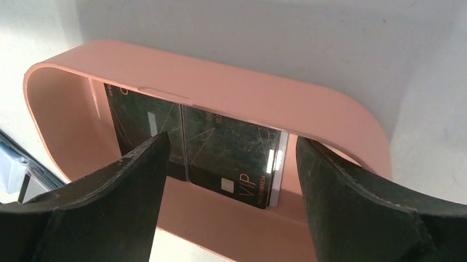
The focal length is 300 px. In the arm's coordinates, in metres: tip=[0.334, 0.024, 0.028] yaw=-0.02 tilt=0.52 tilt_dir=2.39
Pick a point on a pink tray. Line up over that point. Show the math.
Pink tray: at (260, 236)
Spot straight below the gripper: (240, 127)
Error right in the picture ≈ 0.019 m
Error up in the picture ≈ -0.063 m
Picture right, in the arm's axes = (cos(yaw), sin(yaw)) = (cos(-0.02), sin(-0.02)) = (1.000, -0.020)
Picture up, in the arm's axes = (-sin(yaw), cos(yaw)) = (0.020, 1.000)
Move = error right · picture right + error up · picture up = 0.019 · (1.000, -0.020) + (-0.063) · (0.020, 1.000) = (0.018, -0.063) m
Target = tip + move = (0.334, 0.024) + (0.018, -0.063) = (0.352, -0.039) m
Distance to move = √(0.018² + (-0.063)²) = 0.066 m
Lined up already (within 0.02 m)? 0.066 ≥ 0.02, so no
